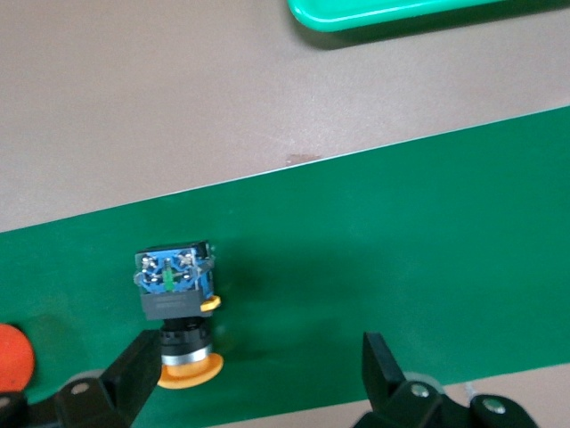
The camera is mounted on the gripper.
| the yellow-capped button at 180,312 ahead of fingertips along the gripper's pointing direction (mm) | 14 |
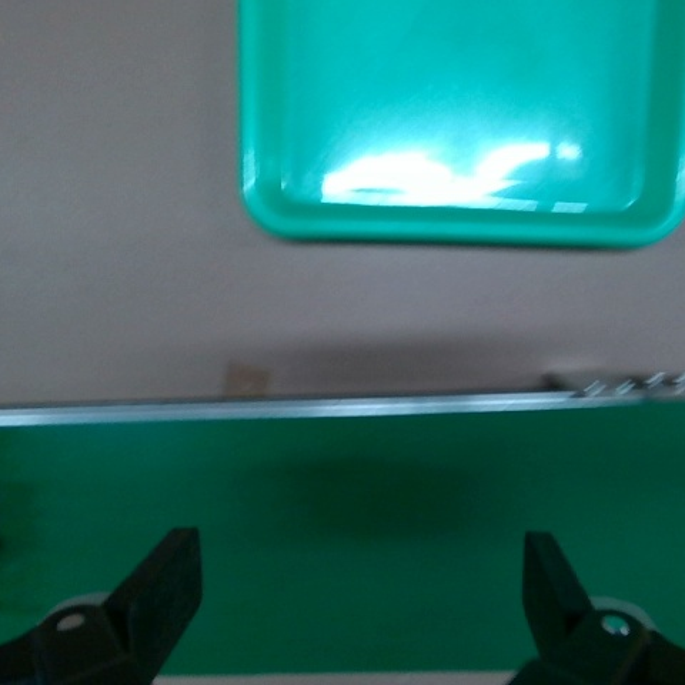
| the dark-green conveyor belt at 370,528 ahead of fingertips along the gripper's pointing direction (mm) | 119 |
